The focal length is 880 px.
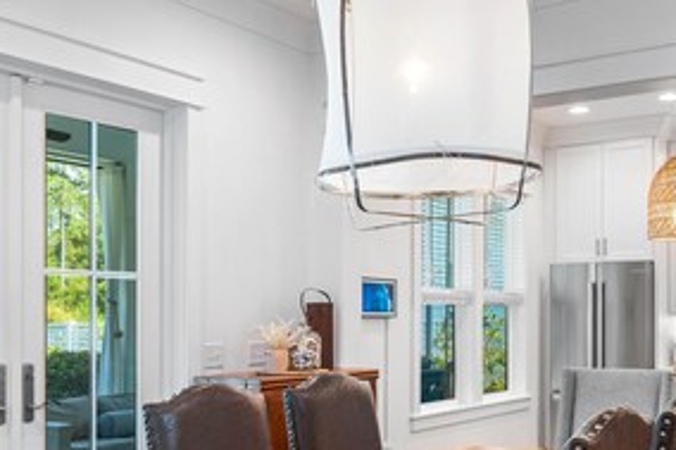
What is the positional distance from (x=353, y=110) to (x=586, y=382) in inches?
83.5

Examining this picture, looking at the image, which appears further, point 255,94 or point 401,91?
point 255,94

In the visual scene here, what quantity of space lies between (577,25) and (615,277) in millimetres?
2743

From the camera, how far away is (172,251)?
13.9 feet

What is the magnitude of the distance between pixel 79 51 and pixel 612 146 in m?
4.11

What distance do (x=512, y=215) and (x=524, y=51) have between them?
4431 mm

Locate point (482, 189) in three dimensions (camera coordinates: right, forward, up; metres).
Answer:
(0.41, 2.46, 0.10)

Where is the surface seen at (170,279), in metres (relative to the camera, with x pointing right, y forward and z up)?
(-0.77, 4.24, -0.26)

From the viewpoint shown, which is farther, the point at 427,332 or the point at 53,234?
the point at 427,332

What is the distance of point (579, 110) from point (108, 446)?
4.00 metres

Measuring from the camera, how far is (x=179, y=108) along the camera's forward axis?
4.30 metres

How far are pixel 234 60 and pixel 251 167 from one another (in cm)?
52

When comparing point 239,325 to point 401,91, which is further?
point 239,325

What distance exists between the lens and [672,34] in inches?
145

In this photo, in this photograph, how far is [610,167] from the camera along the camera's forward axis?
6.51m

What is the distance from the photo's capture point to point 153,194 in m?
4.27

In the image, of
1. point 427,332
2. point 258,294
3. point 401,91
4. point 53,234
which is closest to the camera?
point 401,91

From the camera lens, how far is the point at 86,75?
3851 mm

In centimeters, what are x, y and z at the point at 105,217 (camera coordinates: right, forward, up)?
(-100, 407, 2)

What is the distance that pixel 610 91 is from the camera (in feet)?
12.9

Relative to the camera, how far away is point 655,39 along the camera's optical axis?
3.73 m

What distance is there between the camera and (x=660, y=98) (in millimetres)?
5951

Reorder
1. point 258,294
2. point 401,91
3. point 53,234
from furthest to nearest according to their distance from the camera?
point 258,294
point 53,234
point 401,91
